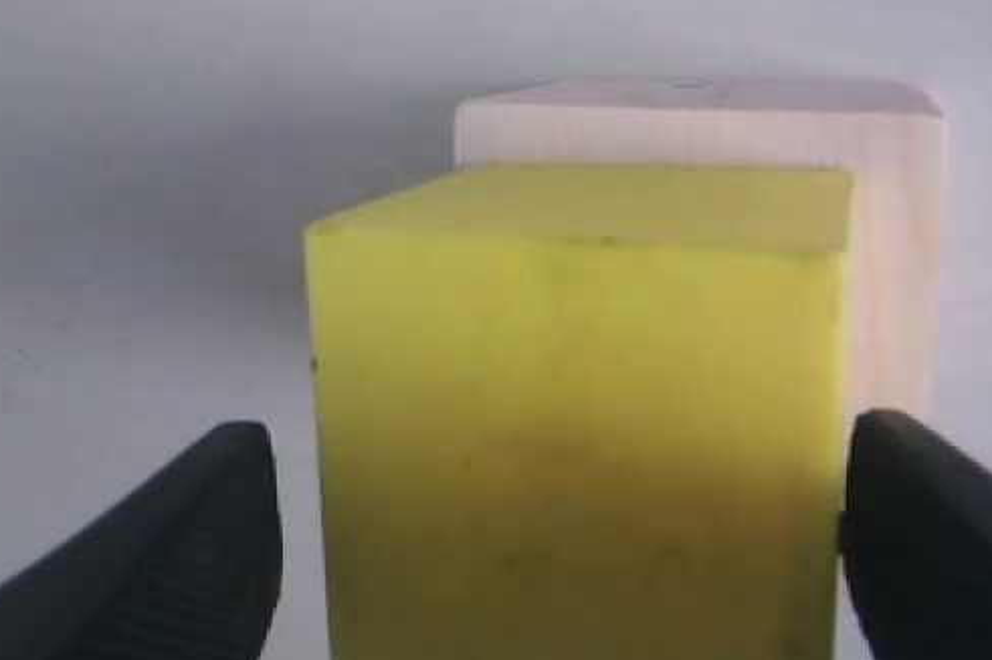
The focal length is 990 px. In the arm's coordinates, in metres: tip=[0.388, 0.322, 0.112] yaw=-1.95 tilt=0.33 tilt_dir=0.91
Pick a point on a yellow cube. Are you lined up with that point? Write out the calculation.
Yellow cube: pixel (580, 453)
Going straight down, the gripper lands at: (560, 494)
Gap right in the picture ≈ 0.005 m
Gap up in the picture ≈ 0.012 m
Picture right, in the arm's axes = (cos(yaw), sin(yaw)) = (cos(-1.95), sin(-1.95)) = (-0.370, -0.929)
Picture up, in the arm's axes = (-sin(yaw), cos(yaw)) = (0.929, -0.370)
Move = gap right × picture right + gap up × picture up = 0.005 × (-0.370, -0.929) + 0.012 × (0.929, -0.370) = (0.009, -0.009) m
Goal = tip + move = (0.388, 0.322) + (0.009, -0.009) = (0.397, 0.313) m
Distance to move = √(0.009² + (-0.009)²) = 0.013 m
Lined up (within 0.02 m)? 0.013 < 0.02, so yes
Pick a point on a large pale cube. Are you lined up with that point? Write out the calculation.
Large pale cube: pixel (772, 160)
Going straight down, the gripper lands at: (560, 494)
Gap right in the picture ≈ 0.018 m
Gap up in the picture ≈ 0.032 m
Picture right, in the arm's axes = (cos(yaw), sin(yaw)) = (cos(-1.95), sin(-1.95)) = (-0.370, -0.929)
Picture up, in the arm's axes = (-sin(yaw), cos(yaw)) = (0.929, -0.370)
Move = gap right × picture right + gap up × picture up = 0.018 × (-0.370, -0.929) + 0.032 × (0.929, -0.370) = (0.023, -0.029) m
Goal = tip + move = (0.388, 0.322) + (0.023, -0.029) = (0.411, 0.293) m
Distance to move = √(0.023² + (-0.029)²) = 0.037 m
Lined up (within 0.02 m)? 0.037 ≥ 0.02, so no
